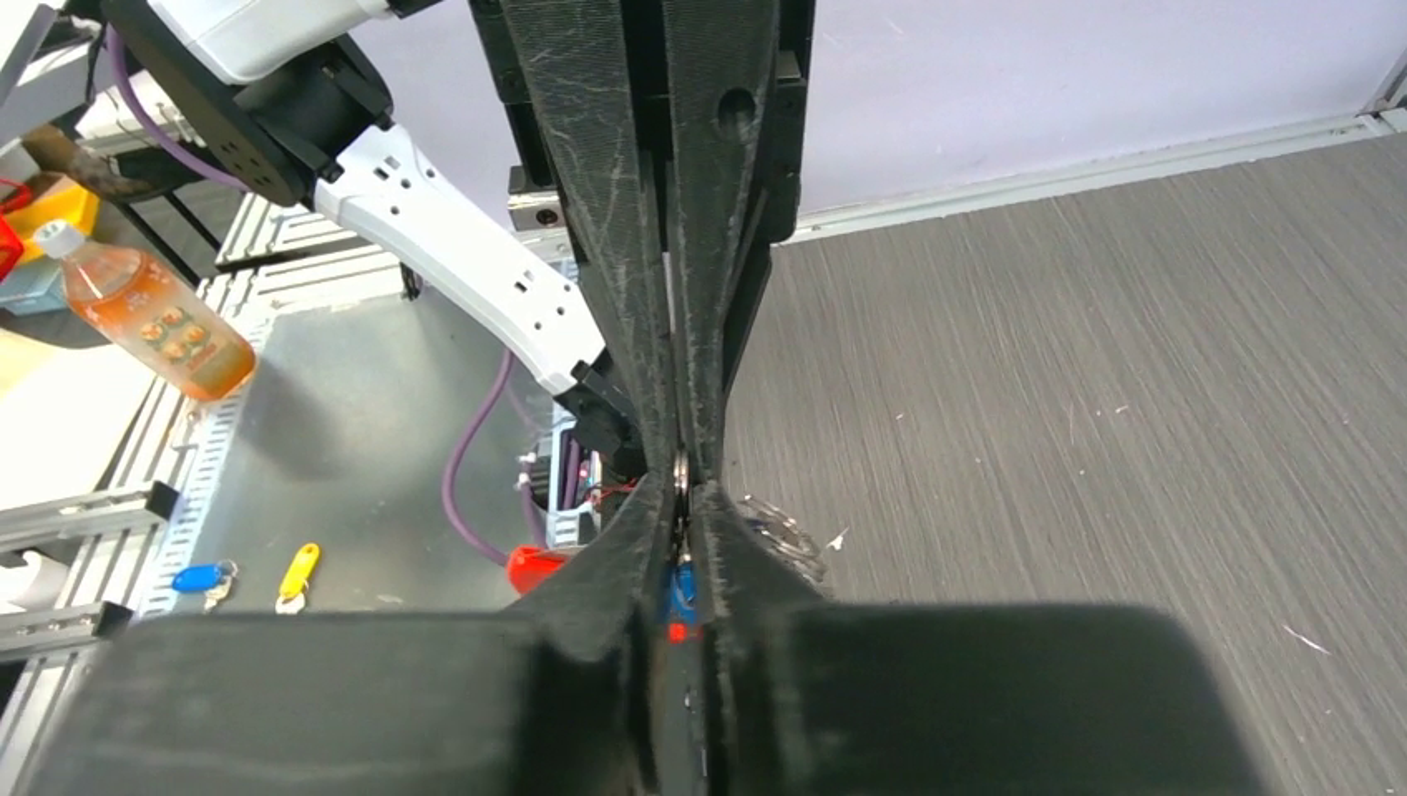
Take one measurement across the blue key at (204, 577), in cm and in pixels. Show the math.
True span: about 5.3 cm
Opposite edges: (171, 583), (230, 574)
Apparent span = sqrt((230 - 171)^2 + (583 - 574)^2) = 60 px
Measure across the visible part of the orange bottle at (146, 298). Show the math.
True span: about 7.6 cm
Opposite edges: (113, 340), (168, 272)
Apparent span = sqrt((168 - 113)^2 + (340 - 272)^2) = 87 px
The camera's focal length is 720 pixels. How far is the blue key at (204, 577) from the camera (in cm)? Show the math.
Depth = focal length * true span / apparent span = 720 * 5.3 / 60 = 63.6 cm
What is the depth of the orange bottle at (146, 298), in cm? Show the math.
Depth = focal length * true span / apparent span = 720 * 7.6 / 87 = 62.9 cm
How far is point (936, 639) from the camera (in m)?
0.034
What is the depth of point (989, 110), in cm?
70.1
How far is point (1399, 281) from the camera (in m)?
0.567
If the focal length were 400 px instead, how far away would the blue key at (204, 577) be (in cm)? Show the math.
Depth = focal length * true span / apparent span = 400 * 5.3 / 60 = 35.3 cm
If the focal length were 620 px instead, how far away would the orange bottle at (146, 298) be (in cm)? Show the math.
Depth = focal length * true span / apparent span = 620 * 7.6 / 87 = 54.2 cm
